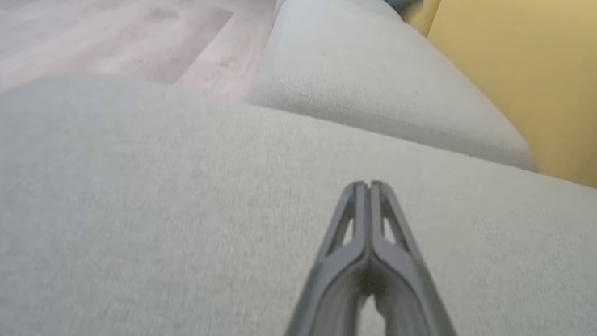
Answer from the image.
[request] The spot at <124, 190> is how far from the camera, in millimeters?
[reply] Depth: 303 mm.
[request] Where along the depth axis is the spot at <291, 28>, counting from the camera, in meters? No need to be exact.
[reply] Maybe 0.99 m.
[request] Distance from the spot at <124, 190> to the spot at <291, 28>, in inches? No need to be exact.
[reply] I'd say 31 in.
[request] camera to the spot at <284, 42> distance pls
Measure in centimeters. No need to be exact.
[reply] The spot at <284, 42> sits about 88 cm away.
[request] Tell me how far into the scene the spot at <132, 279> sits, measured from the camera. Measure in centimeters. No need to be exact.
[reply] The spot at <132, 279> sits about 24 cm away.
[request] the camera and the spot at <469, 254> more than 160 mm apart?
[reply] Yes.
